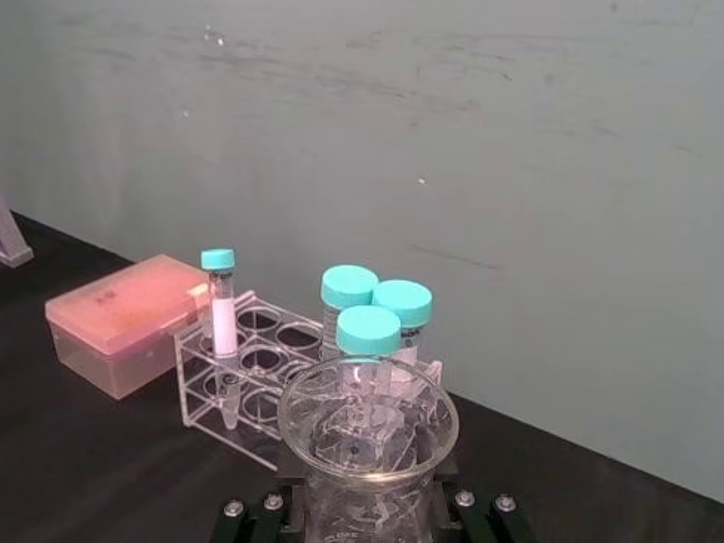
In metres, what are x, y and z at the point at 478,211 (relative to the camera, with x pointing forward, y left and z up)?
(0.697, -0.136, 0.071)

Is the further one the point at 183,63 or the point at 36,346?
the point at 183,63

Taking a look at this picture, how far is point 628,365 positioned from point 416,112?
37.6 cm

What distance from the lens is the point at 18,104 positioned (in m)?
1.138

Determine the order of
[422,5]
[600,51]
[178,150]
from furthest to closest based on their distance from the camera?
[178,150], [422,5], [600,51]

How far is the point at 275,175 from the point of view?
0.841m

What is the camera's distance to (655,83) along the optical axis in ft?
1.822

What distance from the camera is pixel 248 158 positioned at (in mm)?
856

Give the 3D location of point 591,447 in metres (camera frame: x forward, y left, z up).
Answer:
(0.742, -0.279, -0.215)

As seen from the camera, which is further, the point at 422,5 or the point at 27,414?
the point at 422,5

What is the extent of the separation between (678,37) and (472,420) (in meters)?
0.392

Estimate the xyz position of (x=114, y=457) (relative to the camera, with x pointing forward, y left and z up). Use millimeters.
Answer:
(380, 164, -123)

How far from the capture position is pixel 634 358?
2.204 feet

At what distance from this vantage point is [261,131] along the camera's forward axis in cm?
82.2

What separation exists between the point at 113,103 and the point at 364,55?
518 millimetres

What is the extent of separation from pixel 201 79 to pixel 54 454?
24.42 inches

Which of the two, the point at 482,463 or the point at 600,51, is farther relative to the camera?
the point at 600,51

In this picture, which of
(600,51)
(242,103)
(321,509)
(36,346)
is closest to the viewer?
(321,509)

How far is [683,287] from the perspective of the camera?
61.5cm

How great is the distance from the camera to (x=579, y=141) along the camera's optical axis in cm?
61.0

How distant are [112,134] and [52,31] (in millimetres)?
214

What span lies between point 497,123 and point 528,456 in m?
0.377

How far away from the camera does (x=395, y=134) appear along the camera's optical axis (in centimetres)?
71.3
